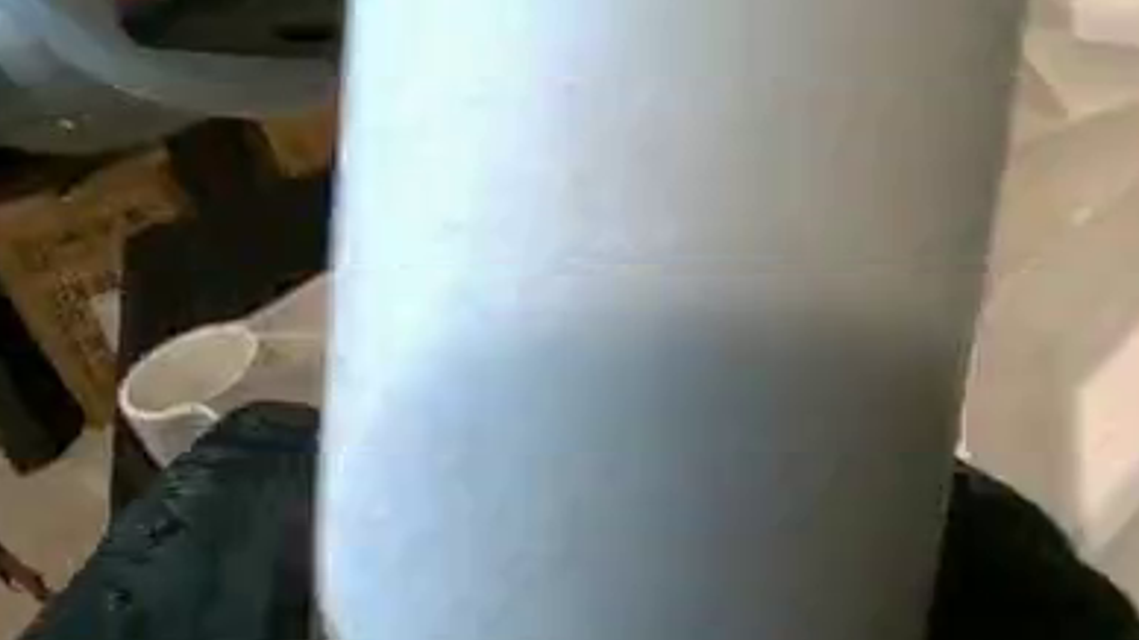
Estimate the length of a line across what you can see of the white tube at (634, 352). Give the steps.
Real span ≈ 3.9 cm
Opposite edges: (338, 335), (962, 371)
Span in pixels = √((962 - 338)² + (371 - 335)²) = 625 px
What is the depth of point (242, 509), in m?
0.08
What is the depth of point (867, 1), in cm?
6.0
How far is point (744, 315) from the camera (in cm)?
6.3
